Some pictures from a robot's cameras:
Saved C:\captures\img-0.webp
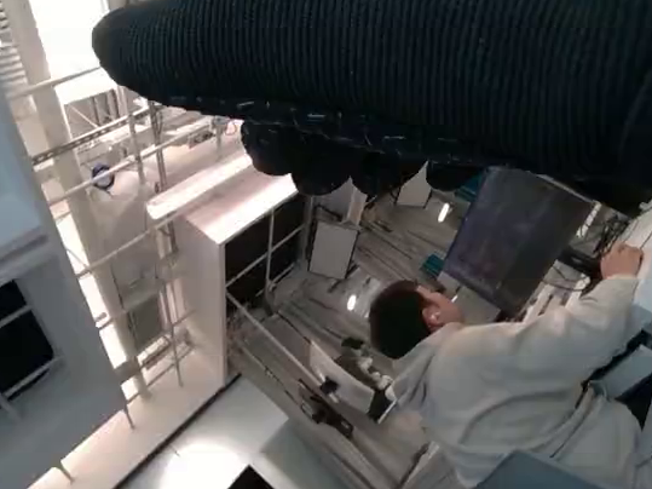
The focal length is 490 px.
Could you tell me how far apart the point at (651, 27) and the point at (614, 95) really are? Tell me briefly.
Straight line: 0.7 cm.
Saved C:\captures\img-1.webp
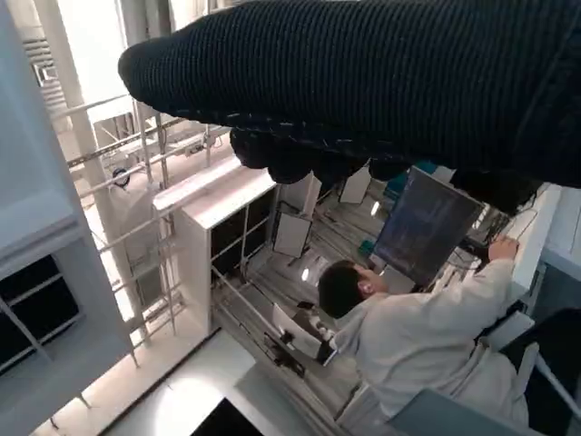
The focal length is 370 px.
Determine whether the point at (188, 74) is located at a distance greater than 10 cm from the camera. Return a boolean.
False
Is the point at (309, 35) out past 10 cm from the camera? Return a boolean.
False
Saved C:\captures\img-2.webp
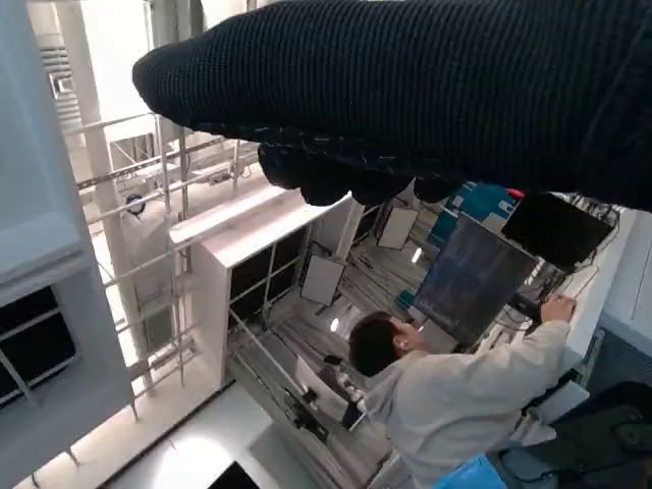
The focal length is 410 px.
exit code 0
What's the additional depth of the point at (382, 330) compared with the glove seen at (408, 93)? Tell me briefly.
The gap is 121.1 cm.
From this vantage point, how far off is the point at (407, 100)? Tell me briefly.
6.5 cm.
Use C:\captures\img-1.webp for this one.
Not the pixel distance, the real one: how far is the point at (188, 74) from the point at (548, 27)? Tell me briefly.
About 6.3 cm, straight-line.
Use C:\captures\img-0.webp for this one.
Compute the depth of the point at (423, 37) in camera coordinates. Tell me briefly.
Its depth is about 6.2 cm.
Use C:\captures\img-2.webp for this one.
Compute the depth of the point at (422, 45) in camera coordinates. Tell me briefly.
Roughly 6.2 cm.
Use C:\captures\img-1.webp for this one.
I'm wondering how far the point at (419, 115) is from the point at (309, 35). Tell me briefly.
~2.4 cm
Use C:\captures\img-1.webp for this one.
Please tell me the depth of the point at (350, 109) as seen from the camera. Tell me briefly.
6.6 cm from the camera.
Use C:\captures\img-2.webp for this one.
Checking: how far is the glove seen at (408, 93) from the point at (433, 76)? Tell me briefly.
My estimate is 0.4 cm.
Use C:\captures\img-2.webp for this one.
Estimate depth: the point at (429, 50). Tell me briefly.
Somewhere near 6.2 cm.
